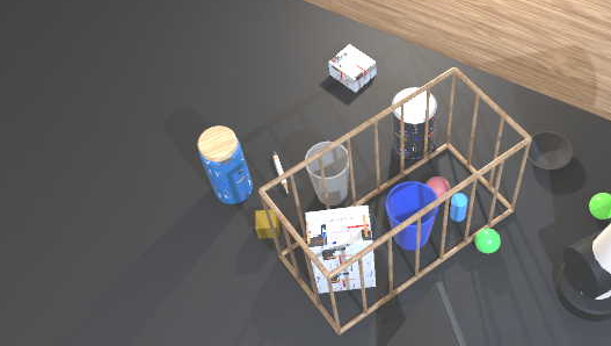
If I'm looking through this camera, how far away is the cup @ 407,206? (Unit: m) Round it.
approx. 1.2 m
Which one is less deep in the scene, the box @ 340,244 or the cube @ 263,224?
the box
Is the can @ 414,124 nearer to the camera than pixel 596,256, or the other way round?
pixel 596,256
Report the depth value at pixel 108,290. (Unit: m) Round it.
approx. 1.2 m
Would pixel 530,152 be more than 0.6 m from the camera in this shot?
yep
From where the camera stands, is pixel 306,290 or pixel 60,14 closer?
pixel 306,290
